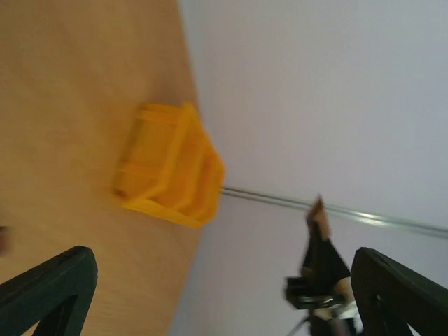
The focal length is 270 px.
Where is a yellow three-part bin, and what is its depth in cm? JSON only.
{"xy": [183, 162], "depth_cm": 50.7}
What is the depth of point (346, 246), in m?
0.883
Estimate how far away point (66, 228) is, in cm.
32.5
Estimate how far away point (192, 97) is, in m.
0.643
